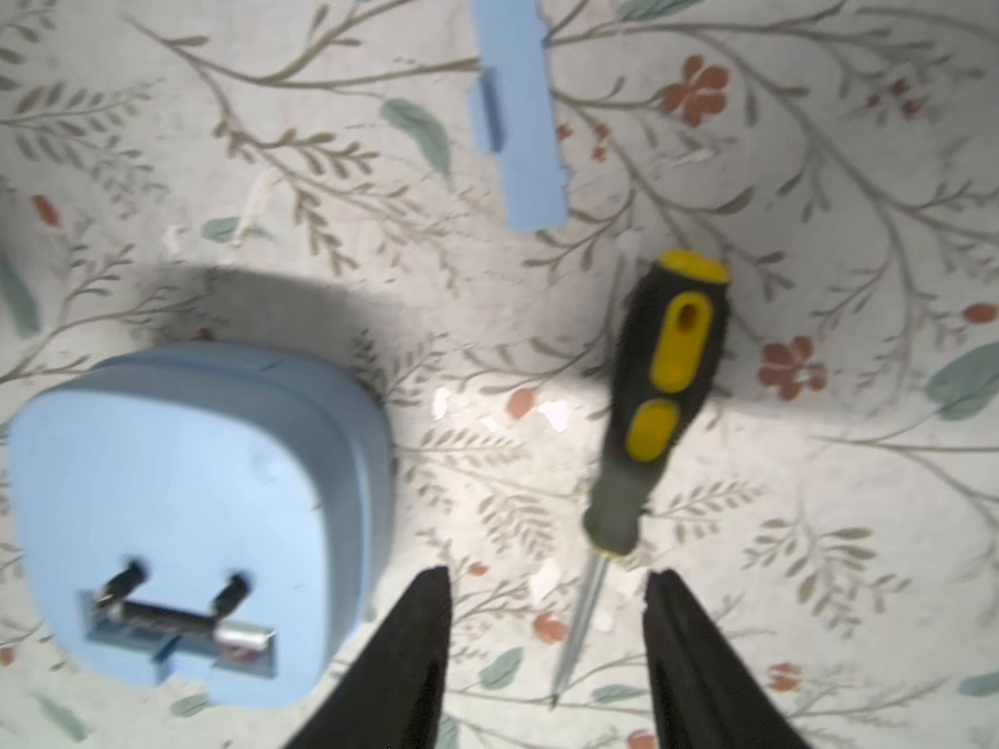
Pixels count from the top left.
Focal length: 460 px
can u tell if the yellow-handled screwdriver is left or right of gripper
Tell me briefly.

Right, that's it.

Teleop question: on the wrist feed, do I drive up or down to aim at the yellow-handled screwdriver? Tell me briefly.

Head up to aim at the yellow-handled screwdriver.

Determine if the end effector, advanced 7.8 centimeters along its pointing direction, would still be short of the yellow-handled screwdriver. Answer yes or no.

No.

